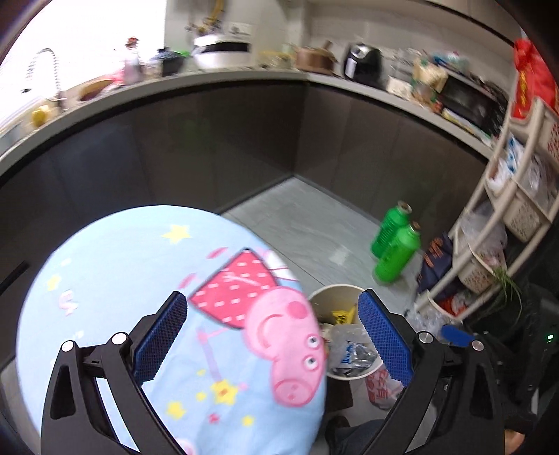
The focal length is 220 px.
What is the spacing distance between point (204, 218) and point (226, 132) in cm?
71.5

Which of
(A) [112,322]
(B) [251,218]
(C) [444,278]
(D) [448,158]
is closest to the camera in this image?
(A) [112,322]

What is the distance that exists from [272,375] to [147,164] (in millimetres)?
840

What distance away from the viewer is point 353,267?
1.047 m

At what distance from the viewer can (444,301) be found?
2.224ft

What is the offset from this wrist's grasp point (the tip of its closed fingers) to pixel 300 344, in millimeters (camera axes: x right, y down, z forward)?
(33, 99, 108)

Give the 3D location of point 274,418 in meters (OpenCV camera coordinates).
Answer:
(0.000, 0.199, 0.171)

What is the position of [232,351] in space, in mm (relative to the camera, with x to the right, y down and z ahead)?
(-50, 138, 227)

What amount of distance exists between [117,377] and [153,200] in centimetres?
94.3

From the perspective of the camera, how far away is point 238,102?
2.839ft

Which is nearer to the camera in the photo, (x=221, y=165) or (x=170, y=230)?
(x=170, y=230)

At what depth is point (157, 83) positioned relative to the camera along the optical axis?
53.8cm

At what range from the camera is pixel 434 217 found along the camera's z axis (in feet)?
3.177

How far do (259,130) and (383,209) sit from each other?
2.869 feet

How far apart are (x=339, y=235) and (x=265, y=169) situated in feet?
1.986

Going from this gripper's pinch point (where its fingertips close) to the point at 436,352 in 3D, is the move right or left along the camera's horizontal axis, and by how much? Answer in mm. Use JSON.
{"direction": "right", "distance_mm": 61}

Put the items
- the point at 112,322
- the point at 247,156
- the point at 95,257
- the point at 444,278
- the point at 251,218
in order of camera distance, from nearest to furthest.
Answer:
the point at 112,322 → the point at 95,257 → the point at 444,278 → the point at 247,156 → the point at 251,218

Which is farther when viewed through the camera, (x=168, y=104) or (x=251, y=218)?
(x=251, y=218)

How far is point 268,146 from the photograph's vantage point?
47.44 inches

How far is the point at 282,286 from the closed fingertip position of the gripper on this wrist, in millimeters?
169

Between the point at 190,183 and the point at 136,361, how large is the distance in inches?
39.23

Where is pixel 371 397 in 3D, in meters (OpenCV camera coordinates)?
(0.370, 0.613, 0.582)

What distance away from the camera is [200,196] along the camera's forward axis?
41.02 inches

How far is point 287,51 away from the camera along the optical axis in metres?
1.291

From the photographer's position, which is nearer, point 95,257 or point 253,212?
point 95,257

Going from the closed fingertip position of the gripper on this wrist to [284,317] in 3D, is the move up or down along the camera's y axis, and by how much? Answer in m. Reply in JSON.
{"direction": "down", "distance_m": 0.070}

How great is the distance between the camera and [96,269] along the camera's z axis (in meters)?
0.276
